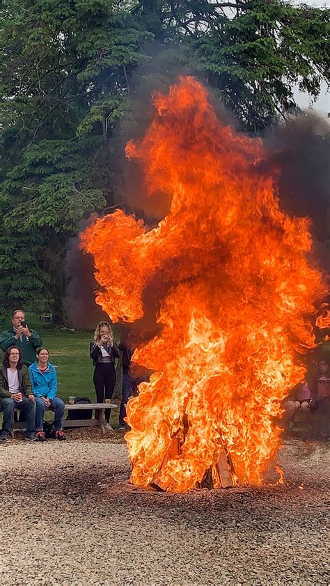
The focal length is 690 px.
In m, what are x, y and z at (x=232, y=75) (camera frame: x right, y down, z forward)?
(1.27, -4.13, 13.11)

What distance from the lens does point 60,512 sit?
6703mm

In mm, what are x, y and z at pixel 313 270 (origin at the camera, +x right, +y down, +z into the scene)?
(1804, -275, 8391)

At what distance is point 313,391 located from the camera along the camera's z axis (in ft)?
40.2

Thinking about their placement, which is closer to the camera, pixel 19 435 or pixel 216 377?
pixel 216 377

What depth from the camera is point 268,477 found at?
8031mm

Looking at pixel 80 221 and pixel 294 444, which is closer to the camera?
pixel 294 444

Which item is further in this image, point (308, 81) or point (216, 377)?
point (308, 81)

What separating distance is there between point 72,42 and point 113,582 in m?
11.2

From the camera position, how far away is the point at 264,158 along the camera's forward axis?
8672 mm

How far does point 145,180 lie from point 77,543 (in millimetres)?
5625

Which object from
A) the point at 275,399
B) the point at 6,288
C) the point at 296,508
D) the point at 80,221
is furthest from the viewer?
the point at 6,288

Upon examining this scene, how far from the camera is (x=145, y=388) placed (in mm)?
8070

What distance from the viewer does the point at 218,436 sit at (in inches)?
304

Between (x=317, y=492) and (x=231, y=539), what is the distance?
1891 millimetres

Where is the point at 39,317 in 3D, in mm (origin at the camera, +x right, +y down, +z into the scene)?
(-6715, 1321, 36938)

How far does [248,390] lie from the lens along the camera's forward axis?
796 centimetres

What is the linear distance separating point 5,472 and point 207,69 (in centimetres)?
825

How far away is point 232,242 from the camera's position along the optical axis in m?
7.92

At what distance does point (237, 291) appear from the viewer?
7914mm

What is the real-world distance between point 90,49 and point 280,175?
6208 millimetres

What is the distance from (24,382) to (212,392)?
169 inches

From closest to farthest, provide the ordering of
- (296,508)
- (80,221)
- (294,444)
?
(296,508)
(294,444)
(80,221)
